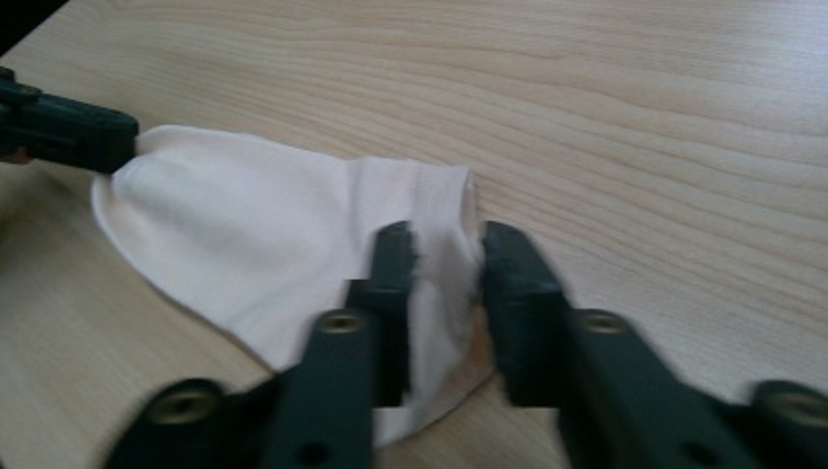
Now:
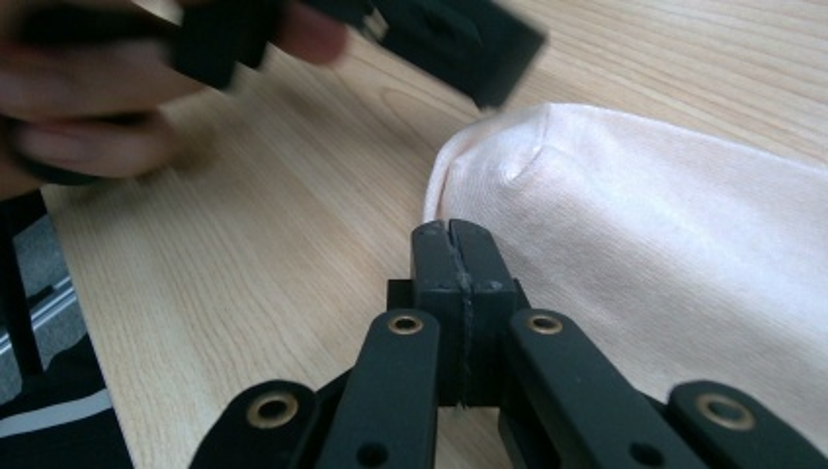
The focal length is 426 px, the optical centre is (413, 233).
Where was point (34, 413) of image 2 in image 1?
out of view
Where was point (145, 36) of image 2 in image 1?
out of view
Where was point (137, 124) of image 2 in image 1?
out of view
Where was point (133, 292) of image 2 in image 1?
out of view
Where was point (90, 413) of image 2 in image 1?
out of view
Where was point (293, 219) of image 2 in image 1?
[65, 249]
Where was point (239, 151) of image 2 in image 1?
[34, 218]
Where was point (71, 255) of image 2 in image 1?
out of view
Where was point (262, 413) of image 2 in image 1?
on the gripper
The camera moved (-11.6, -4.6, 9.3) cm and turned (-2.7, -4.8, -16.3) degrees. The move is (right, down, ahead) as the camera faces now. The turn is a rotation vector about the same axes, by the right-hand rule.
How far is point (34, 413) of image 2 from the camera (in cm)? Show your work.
Match in image 1: out of view, so can't triangulate
Depth by eye: about 20.4 cm
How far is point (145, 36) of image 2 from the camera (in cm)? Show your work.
Match in image 1: out of view, so can't triangulate
Depth by eye: about 11.5 cm
